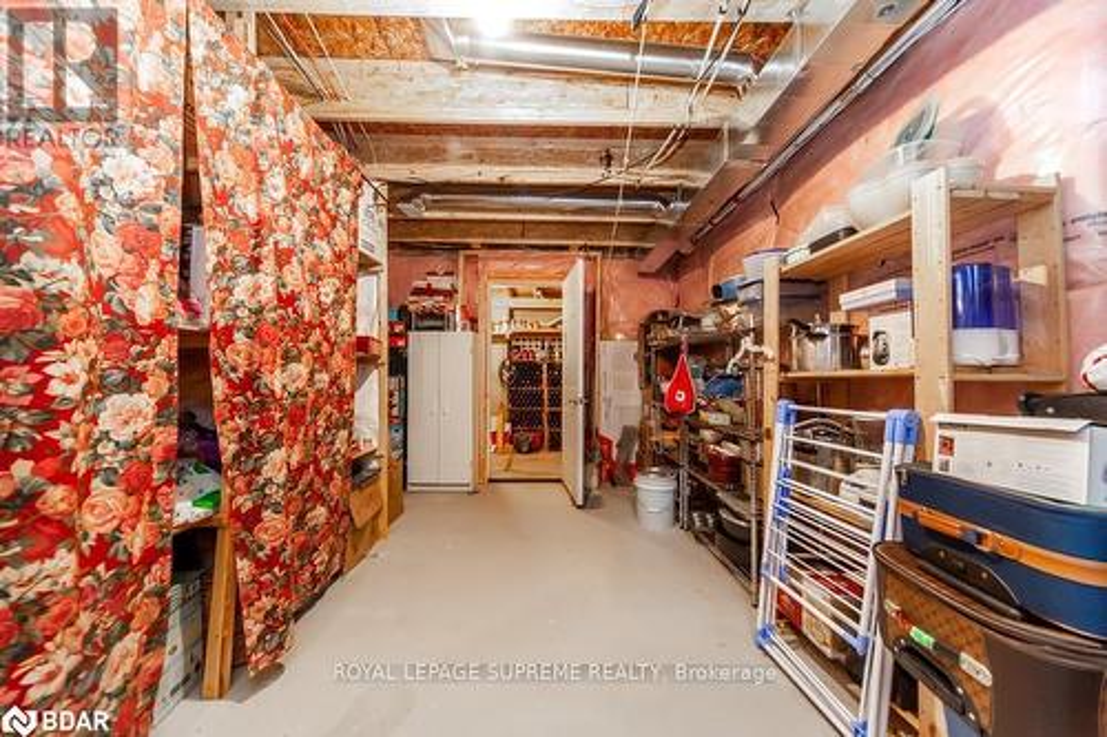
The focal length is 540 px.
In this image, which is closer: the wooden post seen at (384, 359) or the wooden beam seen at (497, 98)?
the wooden beam
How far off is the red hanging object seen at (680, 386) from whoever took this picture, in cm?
324.7 cm
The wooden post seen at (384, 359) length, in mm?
2073 mm
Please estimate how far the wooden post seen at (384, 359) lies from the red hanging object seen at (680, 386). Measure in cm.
177.1 cm
